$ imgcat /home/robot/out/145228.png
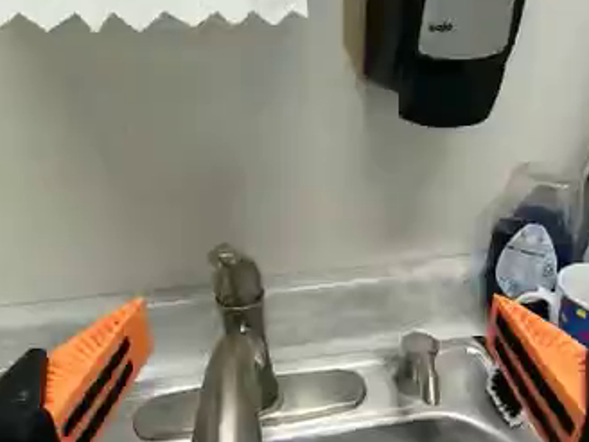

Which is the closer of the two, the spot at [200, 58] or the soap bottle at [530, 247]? the spot at [200, 58]
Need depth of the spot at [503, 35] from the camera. 34.2 cm
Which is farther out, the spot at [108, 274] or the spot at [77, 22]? the spot at [108, 274]
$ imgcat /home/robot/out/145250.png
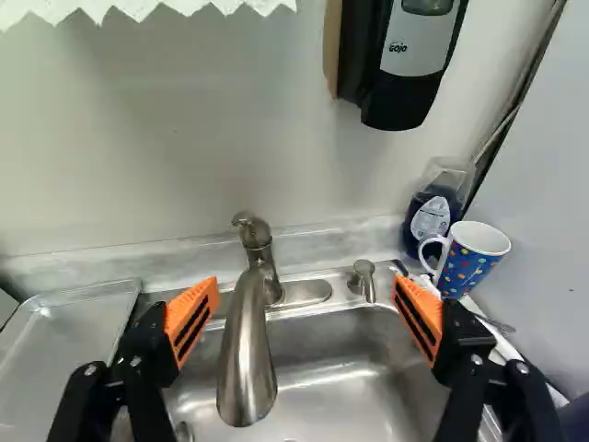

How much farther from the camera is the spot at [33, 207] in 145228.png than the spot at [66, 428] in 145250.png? 38.9 cm
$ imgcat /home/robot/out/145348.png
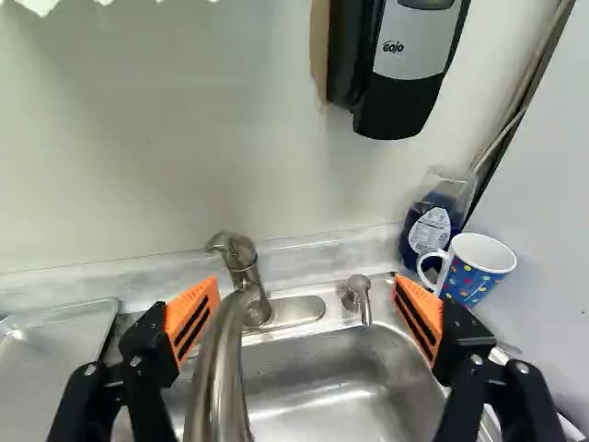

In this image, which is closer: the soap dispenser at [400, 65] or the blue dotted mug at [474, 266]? the soap dispenser
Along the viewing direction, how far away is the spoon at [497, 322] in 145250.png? 37.8 cm
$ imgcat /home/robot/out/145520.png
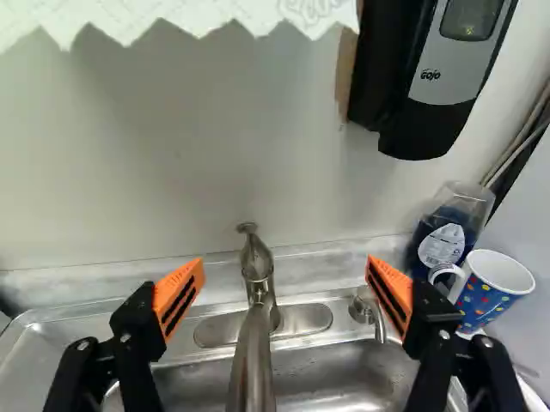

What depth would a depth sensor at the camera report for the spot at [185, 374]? 35.2 cm
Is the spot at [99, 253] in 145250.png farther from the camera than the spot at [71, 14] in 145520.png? yes
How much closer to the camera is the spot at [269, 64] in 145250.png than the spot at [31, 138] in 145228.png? 13.2 cm
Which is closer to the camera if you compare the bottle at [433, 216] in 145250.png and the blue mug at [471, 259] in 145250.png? the blue mug
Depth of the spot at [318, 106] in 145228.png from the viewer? 45.2 cm
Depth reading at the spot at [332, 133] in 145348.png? 33.6 cm
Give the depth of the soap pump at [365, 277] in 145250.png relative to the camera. 41.1 cm
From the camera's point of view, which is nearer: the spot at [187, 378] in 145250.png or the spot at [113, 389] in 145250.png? the spot at [113, 389] in 145250.png
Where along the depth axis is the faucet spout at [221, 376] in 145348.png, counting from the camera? 17.2 cm
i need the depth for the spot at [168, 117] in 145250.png 31.4 cm
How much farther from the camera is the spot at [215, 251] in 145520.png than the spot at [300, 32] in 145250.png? 13.2 cm
